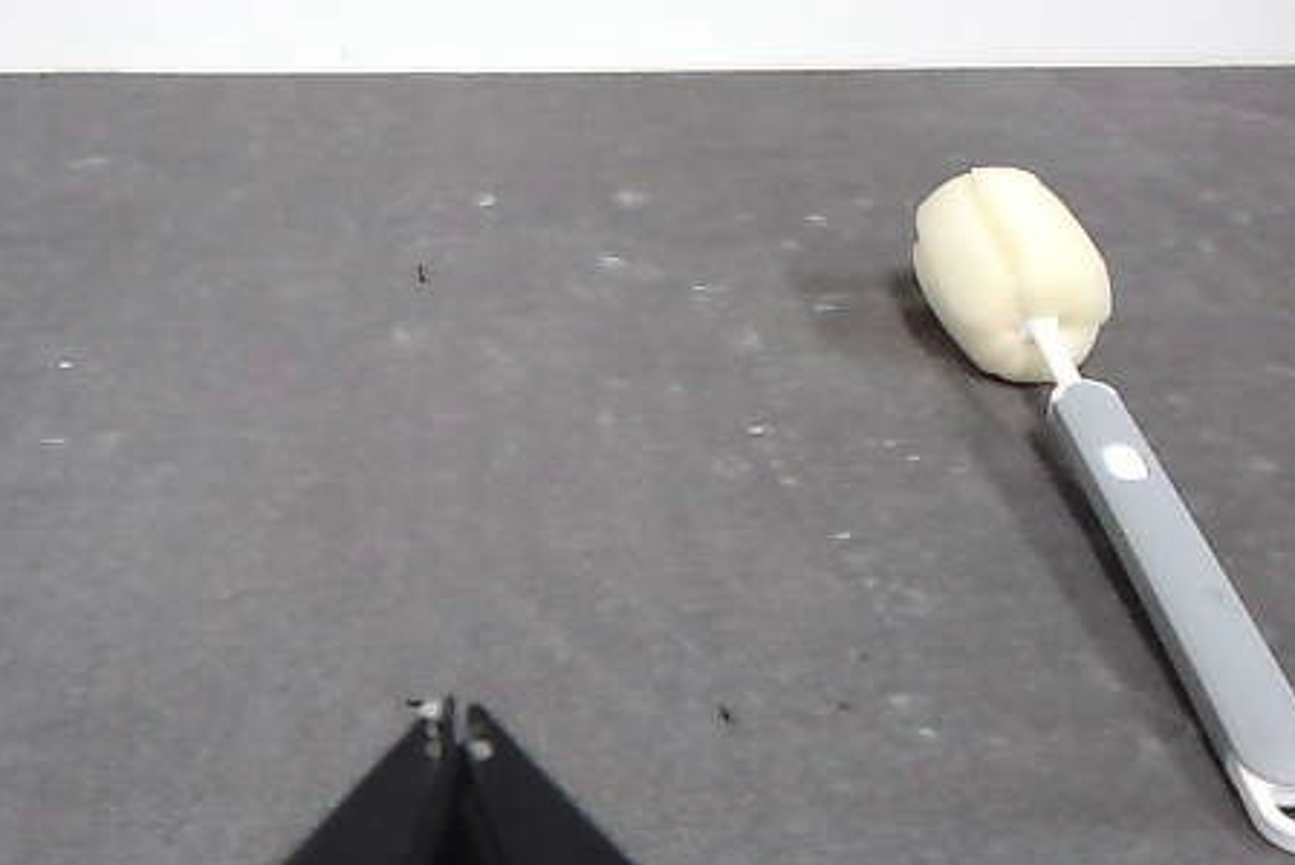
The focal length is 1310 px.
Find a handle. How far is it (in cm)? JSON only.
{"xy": [1279, 765], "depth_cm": 27.6}
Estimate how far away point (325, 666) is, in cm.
31.4
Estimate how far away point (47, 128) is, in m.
0.65
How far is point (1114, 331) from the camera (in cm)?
46.5
